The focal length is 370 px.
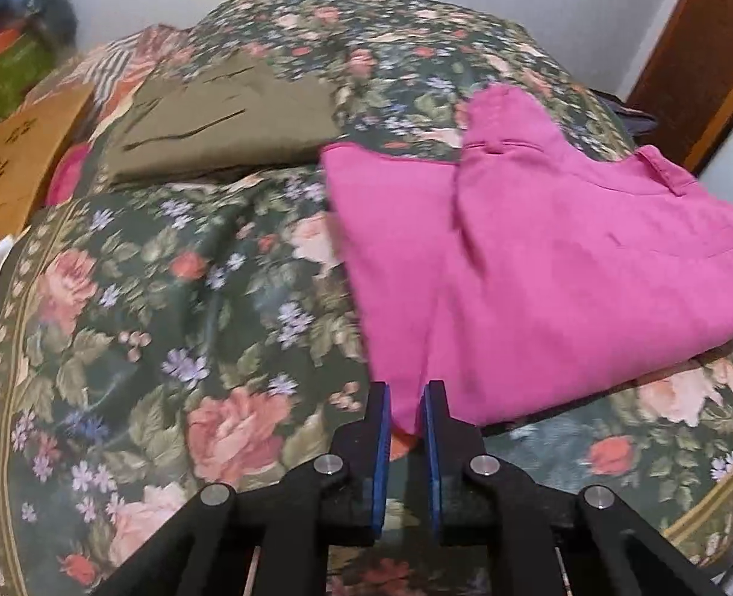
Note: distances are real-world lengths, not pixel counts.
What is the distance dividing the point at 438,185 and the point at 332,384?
4.23 inches

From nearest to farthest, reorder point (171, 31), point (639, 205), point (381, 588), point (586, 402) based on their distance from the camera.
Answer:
point (381, 588)
point (586, 402)
point (639, 205)
point (171, 31)

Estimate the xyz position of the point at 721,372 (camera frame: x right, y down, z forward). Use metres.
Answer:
(0.187, 0.041, 0.126)

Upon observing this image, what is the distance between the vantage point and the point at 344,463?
0.252 ft

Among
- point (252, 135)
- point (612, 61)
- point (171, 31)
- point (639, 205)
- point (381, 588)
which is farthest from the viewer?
point (612, 61)

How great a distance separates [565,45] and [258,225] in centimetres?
213.3

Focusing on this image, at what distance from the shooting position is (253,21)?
1.623 ft

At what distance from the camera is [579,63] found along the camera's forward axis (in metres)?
1.579

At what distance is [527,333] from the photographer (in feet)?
0.389

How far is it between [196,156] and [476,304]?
0.248 meters

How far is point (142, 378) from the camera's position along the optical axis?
18.0 centimetres

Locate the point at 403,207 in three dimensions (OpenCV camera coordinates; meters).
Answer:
(0.017, -0.043, 0.170)

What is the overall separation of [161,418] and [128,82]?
0.840 m

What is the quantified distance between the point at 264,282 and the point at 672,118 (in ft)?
7.794

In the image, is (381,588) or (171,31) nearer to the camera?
(381,588)

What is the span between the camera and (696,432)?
107mm

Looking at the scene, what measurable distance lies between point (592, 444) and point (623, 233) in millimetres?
102

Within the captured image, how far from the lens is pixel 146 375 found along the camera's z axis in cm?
18.2

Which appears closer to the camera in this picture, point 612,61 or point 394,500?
point 394,500

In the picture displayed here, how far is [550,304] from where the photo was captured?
12.1 centimetres

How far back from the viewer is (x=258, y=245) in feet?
0.794

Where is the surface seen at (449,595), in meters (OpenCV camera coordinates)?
(0.025, 0.104, 0.096)
